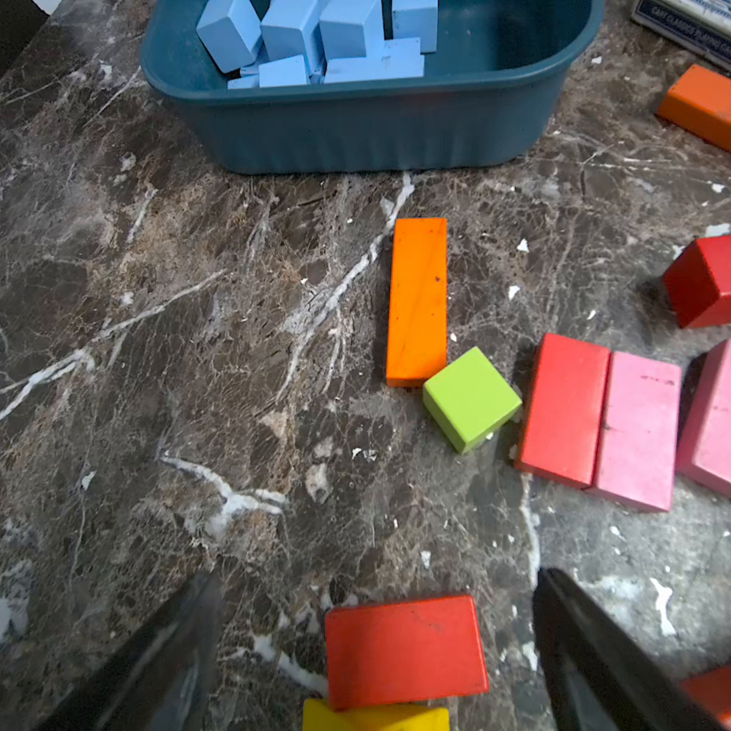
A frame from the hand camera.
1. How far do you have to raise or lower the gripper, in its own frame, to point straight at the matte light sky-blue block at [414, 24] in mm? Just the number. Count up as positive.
+149
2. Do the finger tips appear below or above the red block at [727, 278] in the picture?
below
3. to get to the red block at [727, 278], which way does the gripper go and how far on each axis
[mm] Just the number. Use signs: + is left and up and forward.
[-155, +35, +110]
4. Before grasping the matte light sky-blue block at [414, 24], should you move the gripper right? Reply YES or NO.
YES
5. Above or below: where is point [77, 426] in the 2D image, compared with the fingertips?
above
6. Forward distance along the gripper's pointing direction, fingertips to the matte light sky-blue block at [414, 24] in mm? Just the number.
280
